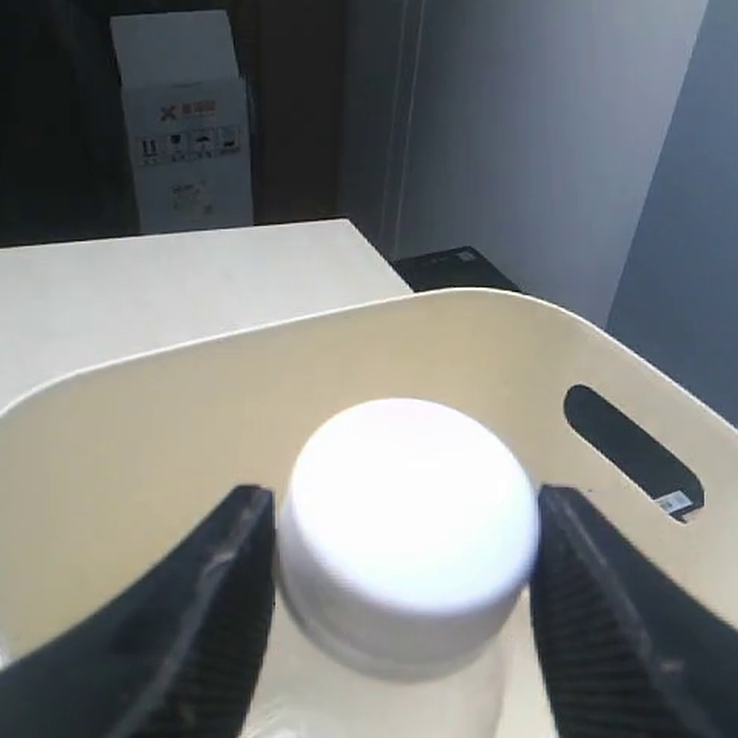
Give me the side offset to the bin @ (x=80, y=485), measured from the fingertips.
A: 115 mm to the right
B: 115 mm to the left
B
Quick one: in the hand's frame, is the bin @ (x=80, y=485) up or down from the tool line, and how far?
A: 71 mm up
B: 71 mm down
B
